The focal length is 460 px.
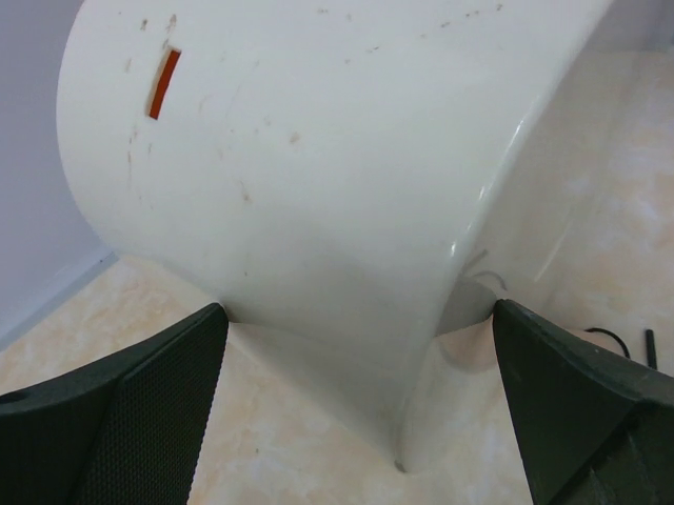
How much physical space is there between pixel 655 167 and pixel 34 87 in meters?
0.472

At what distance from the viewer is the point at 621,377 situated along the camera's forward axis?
0.082 meters

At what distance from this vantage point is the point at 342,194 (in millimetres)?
93

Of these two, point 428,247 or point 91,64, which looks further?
point 91,64

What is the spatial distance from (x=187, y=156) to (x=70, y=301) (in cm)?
41.1

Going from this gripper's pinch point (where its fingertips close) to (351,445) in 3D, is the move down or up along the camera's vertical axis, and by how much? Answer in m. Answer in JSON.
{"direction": "down", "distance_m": 0.112}

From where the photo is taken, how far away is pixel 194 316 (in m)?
0.128

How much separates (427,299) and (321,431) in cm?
25.9

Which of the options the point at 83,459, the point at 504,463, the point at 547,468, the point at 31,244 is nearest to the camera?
the point at 83,459

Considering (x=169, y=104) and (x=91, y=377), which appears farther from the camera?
(x=169, y=104)

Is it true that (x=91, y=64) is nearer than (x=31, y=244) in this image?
Yes

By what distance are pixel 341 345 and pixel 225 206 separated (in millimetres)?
44

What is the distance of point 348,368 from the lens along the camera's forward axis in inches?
4.31

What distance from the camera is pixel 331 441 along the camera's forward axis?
0.313 meters

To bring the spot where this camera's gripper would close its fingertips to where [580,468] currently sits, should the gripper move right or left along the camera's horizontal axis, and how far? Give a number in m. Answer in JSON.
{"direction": "right", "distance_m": 0.042}

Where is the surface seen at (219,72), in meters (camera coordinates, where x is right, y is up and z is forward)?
(-0.027, 0.041, 0.105)

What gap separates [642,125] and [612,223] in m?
0.093

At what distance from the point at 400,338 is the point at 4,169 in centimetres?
41.1

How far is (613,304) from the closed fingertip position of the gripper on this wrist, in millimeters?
229

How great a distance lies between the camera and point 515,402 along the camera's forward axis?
12.5cm

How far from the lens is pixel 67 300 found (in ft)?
1.494

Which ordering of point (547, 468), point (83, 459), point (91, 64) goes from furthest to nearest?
point (91, 64)
point (547, 468)
point (83, 459)

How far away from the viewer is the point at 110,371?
0.292 ft

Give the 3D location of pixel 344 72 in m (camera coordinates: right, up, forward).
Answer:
(0.002, 0.036, 0.090)

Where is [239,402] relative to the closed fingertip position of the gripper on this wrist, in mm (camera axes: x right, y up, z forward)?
(-81, -94, 199)

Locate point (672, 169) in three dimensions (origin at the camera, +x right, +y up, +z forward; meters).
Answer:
(0.247, 0.061, 0.320)

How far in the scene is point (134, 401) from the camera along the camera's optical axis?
0.088 m
